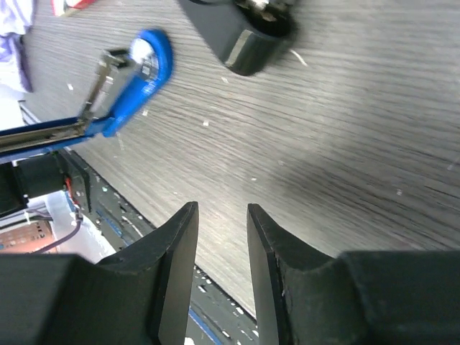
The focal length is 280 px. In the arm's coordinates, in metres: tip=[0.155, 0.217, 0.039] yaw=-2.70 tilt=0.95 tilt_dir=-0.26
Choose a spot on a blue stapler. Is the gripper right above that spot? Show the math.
Blue stapler: at (133, 73)
Spot straight below the gripper: (256, 195)
Offset right in the picture: about -0.103 m
Offset up in the picture: about 0.071 m
Picture right, in the arm's axes = (cos(yaw), sin(yaw)) = (cos(-2.70), sin(-2.70)) = (-0.904, -0.427)
Picture up, in the arm's axes = (-sin(yaw), cos(yaw)) = (0.427, -0.904)
Move = offset right * picture right + offset up * picture up = -0.103 * (-0.904, -0.427) + 0.071 * (0.427, -0.904) = (0.123, -0.020) m
Goal = tip + move = (0.155, 0.217) + (0.123, -0.020) = (0.278, 0.197) m
Length of the move = sqrt(0.123^2 + (-0.020)^2) = 0.125 m
Lined up (within 0.02 m)? 0.125 >= 0.02, so no
